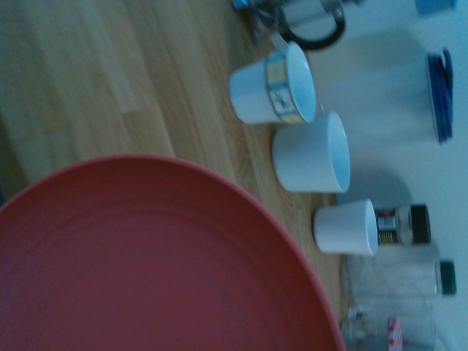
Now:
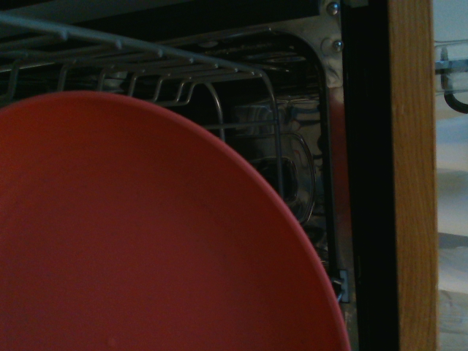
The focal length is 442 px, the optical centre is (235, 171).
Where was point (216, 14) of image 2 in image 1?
out of view
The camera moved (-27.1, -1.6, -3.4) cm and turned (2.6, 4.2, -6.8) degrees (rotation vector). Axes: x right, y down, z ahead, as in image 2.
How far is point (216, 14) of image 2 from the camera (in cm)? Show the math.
Match in image 1: out of view, so can't triangulate
Estimated depth ≈ 35.3 cm
